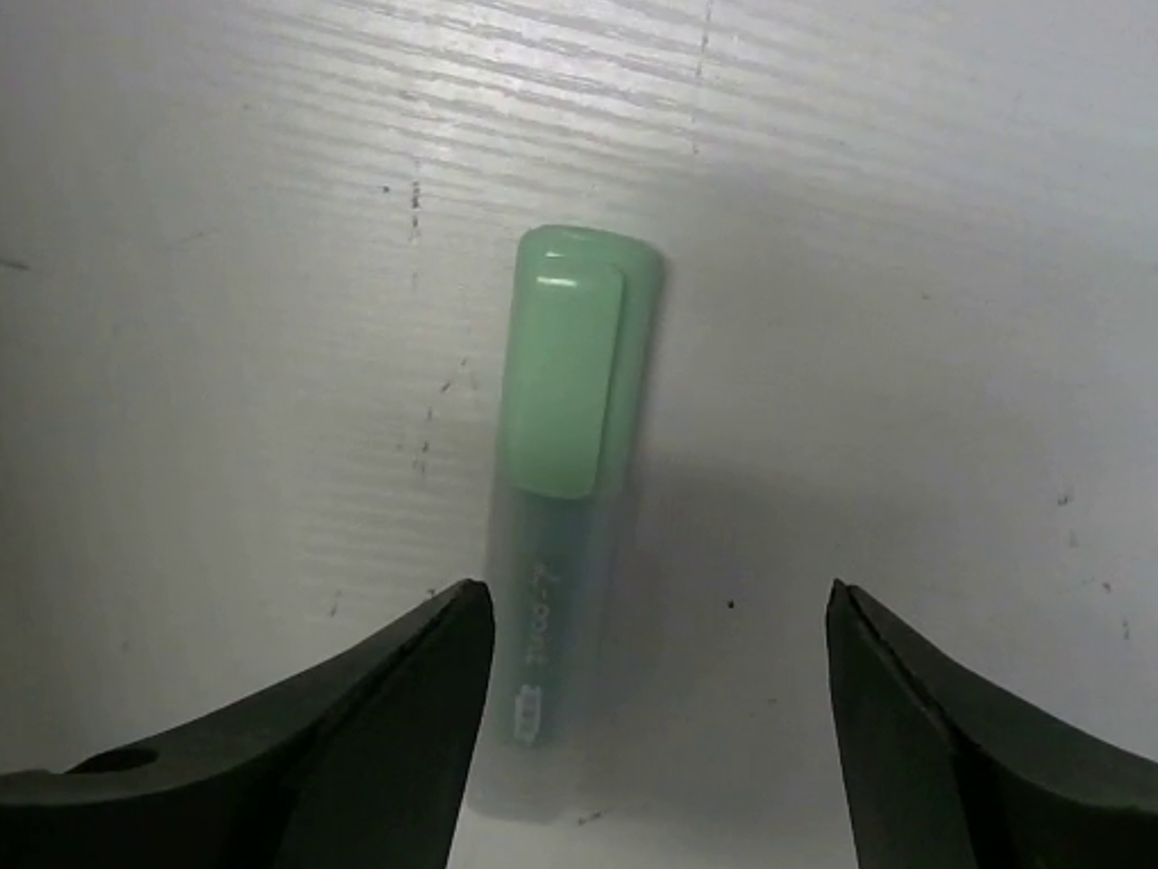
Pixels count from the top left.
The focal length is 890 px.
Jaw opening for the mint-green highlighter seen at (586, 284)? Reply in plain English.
Measured across, the mint-green highlighter seen at (586, 284) comes to 2.4 centimeters.
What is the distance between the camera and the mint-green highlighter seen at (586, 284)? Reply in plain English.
The range from the camera to the mint-green highlighter seen at (586, 284) is 14.8 centimeters.
